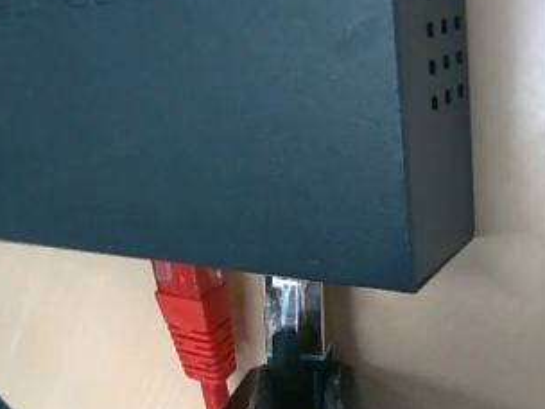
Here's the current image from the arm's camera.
Question: How far away does the red plug located at (192, 314) sit from the point where this was shot?
1) 15 cm
2) 3 cm
3) 1 cm
4) 7 cm
Answer: 1

Question: What's the camera depth reading for the switch located at (112, 36)?
1) 12 cm
2) 25 cm
Answer: 1

Question: Say the depth of the point at (504, 341).
1) 29 cm
2) 46 cm
3) 12 cm
4) 19 cm
Answer: 3

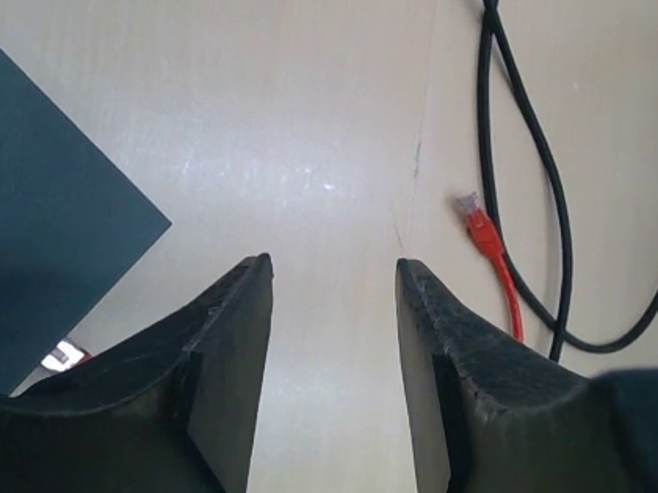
Question: How far away does the point at (400, 85) sit from the point where this was shot?
1) 31 cm
2) 21 cm
3) 10 cm
4) 14 cm
Answer: 1

Question: What's the camera depth reading for the point at (273, 135)?
1) 27 cm
2) 44 cm
Answer: 1

Question: Say the depth of the point at (508, 163).
1) 69 cm
2) 37 cm
3) 19 cm
Answer: 2

